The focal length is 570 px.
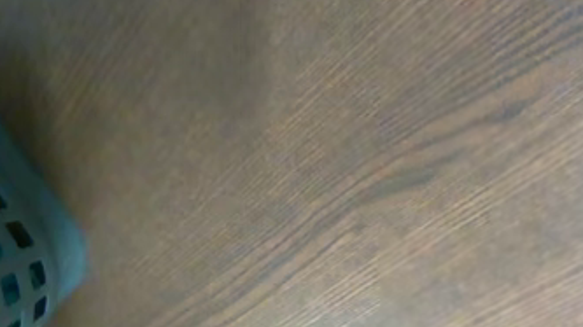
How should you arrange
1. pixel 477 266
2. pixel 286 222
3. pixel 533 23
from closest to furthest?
pixel 533 23
pixel 477 266
pixel 286 222

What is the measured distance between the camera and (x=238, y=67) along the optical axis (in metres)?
0.317

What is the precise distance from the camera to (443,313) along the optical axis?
0.297 m

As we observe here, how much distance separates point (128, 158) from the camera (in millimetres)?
364

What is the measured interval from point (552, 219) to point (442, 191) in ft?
0.167

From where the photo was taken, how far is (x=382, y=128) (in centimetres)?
29.1

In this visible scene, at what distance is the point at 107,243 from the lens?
39.0cm

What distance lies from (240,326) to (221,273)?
1.43 inches

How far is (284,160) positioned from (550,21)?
5.68 inches

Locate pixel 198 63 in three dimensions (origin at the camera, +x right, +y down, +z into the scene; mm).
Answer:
(-53, -56, 328)

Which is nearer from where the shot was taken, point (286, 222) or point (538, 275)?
point (538, 275)

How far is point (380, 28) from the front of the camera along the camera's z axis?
0.281m

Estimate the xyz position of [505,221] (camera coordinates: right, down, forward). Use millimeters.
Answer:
(102, 28, 275)

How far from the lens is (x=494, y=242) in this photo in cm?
27.9

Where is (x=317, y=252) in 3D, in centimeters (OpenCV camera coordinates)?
(1.5, 5.1, 32.1)

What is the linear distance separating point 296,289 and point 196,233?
73mm

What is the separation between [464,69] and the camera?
269 mm

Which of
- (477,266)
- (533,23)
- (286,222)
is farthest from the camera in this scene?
(286,222)

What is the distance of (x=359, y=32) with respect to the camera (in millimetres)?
286

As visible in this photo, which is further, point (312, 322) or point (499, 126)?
point (312, 322)

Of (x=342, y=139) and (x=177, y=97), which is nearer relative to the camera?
(x=342, y=139)

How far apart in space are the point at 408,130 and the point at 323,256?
0.284 ft

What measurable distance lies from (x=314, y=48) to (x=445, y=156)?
0.281ft
